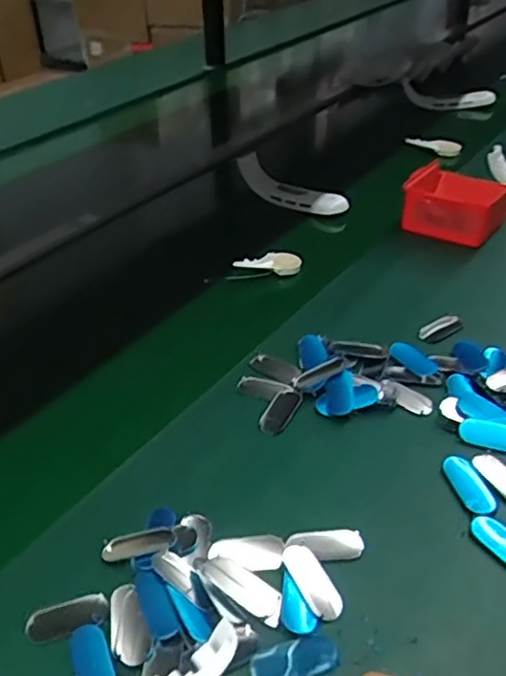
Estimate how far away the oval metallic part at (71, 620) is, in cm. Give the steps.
Edges: (24, 631), (109, 605)
True span ~ 6.4 cm
Span in pixels = sqrt((109 - 24)**2 + (631 - 605)**2) = 89 px
Focal length ~ 620 px
Distance from the camera = focal length * true span / span in pixels = 620 * 6.4 / 89 = 44.6 cm
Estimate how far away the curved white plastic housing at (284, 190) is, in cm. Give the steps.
Edges: (236, 159), (345, 212)
True span ~ 19.6 cm
Span in pixels = sqrt((345 - 236)**2 + (212 - 159)**2) = 121 px
Distance from the camera = focal length * true span / span in pixels = 620 * 19.6 / 121 = 100.4 cm
